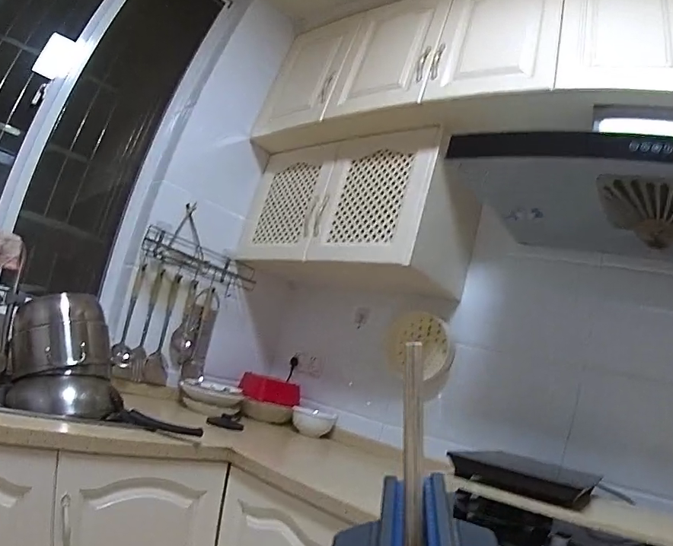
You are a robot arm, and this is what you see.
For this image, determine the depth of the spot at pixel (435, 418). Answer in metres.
From the lens, the spot at pixel (435, 418) is about 1.3 m away.

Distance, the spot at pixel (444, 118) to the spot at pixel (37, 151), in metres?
Between the spot at pixel (444, 118) and the spot at pixel (37, 151), the distance is 1.2 m.

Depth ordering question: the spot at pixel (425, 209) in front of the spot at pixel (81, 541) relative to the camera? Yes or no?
No.

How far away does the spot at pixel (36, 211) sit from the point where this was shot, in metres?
The estimated depth of the spot at pixel (36, 211) from the camera is 1.2 m.

